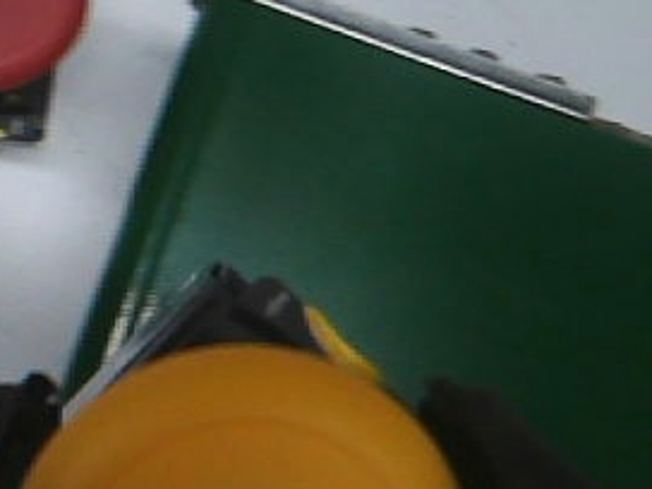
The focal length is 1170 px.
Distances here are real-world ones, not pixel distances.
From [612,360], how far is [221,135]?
8.6cm

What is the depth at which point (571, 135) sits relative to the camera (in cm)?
23.2

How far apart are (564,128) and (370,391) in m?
0.137

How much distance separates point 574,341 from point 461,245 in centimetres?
2.8

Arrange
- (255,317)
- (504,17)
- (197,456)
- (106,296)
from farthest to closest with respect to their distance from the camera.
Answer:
(504,17)
(106,296)
(255,317)
(197,456)

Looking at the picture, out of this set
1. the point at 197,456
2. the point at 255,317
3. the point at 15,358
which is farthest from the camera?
the point at 15,358

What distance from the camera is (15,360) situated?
0.272 metres

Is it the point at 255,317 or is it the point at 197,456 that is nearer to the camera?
the point at 197,456

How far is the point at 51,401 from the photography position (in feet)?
0.418

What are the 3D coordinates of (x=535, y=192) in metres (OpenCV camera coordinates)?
(0.040, -0.010, 0.230)

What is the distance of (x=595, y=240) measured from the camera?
0.232 metres

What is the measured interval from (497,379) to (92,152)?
0.114 meters

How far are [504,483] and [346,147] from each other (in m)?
0.126

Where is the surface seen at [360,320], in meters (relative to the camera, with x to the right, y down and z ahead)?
(0.006, 0.014, 0.220)

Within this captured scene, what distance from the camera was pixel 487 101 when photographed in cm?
22.9

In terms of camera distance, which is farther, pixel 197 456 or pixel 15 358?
pixel 15 358

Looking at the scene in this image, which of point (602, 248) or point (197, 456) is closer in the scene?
point (197, 456)

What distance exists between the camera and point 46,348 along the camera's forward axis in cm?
27.3

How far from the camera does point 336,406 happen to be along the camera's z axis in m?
0.103

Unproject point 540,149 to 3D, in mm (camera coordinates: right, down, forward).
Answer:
(41, -18, 231)

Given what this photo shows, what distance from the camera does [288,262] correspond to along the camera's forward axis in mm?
218

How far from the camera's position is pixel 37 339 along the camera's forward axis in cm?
27.3

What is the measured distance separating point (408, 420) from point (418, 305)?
0.116m
